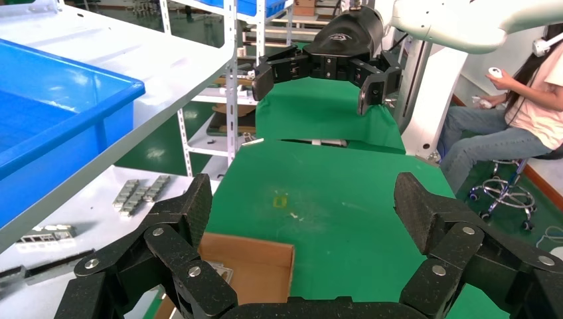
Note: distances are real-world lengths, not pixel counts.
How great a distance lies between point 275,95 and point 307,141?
0.278m

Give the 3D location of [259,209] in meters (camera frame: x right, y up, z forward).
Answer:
(-0.053, -0.106, 0.667)

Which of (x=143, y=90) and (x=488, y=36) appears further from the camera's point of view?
(x=488, y=36)

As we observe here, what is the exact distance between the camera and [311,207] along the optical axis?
68.4cm

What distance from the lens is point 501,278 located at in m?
0.097

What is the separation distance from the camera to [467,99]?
3352 mm

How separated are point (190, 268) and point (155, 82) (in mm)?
507

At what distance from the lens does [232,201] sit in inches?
26.96

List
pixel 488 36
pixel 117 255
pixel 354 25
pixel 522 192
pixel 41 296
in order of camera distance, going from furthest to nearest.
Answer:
pixel 522 192, pixel 41 296, pixel 488 36, pixel 354 25, pixel 117 255

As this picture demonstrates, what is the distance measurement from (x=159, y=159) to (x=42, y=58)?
193.5 centimetres

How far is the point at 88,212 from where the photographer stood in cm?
80.2

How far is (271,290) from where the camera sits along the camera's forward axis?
496 millimetres

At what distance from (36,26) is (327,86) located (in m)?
1.127

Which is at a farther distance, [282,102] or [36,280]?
[282,102]

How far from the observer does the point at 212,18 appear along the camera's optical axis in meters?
5.640

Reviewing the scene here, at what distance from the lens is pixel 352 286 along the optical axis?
0.515 meters

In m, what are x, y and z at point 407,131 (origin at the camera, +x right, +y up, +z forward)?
(0.868, 0.221, 2.000)

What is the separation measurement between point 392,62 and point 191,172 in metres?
1.771

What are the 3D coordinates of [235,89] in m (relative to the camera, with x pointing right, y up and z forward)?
(-0.125, 0.197, 0.774)

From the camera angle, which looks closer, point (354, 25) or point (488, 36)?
point (354, 25)

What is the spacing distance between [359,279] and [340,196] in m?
0.236

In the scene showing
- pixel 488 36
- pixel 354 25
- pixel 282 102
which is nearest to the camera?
pixel 354 25

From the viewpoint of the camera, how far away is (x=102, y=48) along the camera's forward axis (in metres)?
0.604
